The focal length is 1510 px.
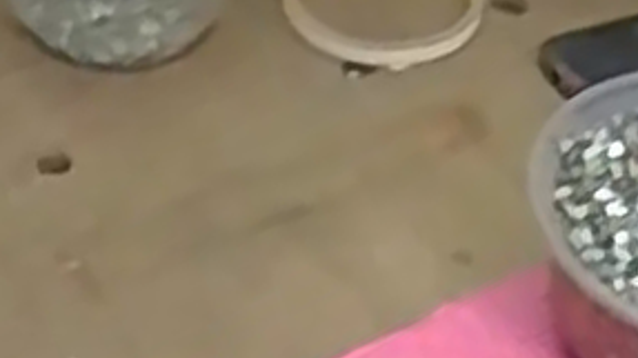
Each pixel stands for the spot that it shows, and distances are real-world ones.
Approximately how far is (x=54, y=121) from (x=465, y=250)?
16.3cm

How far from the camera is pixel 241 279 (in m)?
0.515

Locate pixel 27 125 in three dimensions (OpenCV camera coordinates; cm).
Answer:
(-10.9, -2.0, 56.4)

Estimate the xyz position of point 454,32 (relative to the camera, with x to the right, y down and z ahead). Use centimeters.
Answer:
(5.4, -5.9, 61.2)

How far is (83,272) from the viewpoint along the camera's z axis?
51.1 centimetres

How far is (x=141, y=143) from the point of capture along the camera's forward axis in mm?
561

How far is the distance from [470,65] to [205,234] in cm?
13.9

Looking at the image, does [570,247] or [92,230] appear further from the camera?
[92,230]

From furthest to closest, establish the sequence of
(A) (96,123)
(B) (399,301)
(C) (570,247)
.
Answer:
(A) (96,123) > (B) (399,301) > (C) (570,247)

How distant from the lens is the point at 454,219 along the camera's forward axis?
1.766 feet

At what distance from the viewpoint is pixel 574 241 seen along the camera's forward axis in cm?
44.4

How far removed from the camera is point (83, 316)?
49.4 centimetres

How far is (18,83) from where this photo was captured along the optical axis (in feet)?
1.911

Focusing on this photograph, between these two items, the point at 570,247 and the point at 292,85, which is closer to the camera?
the point at 570,247

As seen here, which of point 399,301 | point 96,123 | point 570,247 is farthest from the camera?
point 96,123

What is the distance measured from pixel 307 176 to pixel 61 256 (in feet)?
0.312

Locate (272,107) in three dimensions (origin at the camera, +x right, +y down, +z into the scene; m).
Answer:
(-0.018, -0.027, 0.578)

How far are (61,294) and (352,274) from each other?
9.9 cm

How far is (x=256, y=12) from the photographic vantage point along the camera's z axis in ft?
2.003

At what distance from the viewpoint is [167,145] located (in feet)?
1.842

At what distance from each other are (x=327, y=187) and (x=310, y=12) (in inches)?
4.15

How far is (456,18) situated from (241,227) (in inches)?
5.75

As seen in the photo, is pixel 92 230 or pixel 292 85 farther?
pixel 292 85
